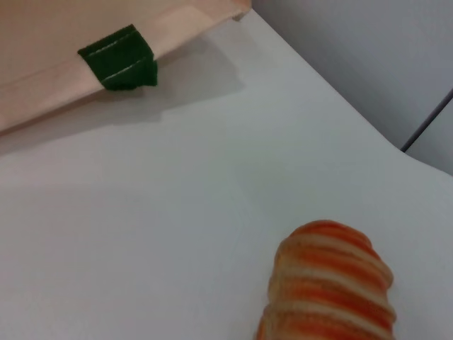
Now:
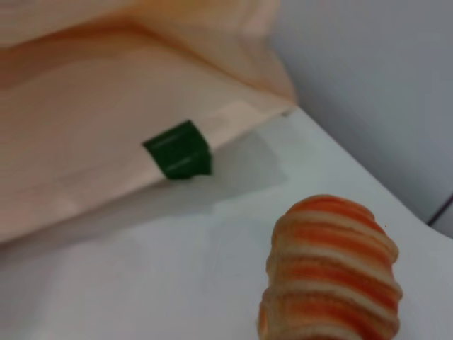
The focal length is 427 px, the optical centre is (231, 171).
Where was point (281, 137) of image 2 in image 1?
[237, 43]
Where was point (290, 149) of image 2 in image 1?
[247, 56]
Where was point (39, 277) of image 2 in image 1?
out of view
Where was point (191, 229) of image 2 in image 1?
[133, 140]
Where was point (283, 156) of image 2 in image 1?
[239, 64]
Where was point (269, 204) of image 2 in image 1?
[221, 113]
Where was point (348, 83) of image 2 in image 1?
out of view
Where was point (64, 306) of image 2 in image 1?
out of view
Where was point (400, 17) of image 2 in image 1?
out of view
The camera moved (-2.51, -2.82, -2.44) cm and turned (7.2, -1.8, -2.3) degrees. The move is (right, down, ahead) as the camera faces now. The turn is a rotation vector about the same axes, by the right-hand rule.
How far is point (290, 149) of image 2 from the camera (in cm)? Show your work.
Match in image 1: (247, 56)
Lens distortion: small
Without the rotation = (247, 56) rotated by (-7.2, 1.8, 2.3) degrees = (263, 113)
Parallax in y = 113 - 149 = -36 px
Pixels from centre = 113 - 171 = -58 px
Depth = (focal length × move down - pixels from centre × move ahead) / parallax = (427 × (-2.82) - (-58) × (-2.44)) / (-36) = (-1204.14 - 141.52) / (-36) = -1345.66 / (-36) = 37.4 cm
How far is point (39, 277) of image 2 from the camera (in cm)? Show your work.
Match in image 1: out of view, so can't triangulate
Estimated depth ≈ 25.4 cm
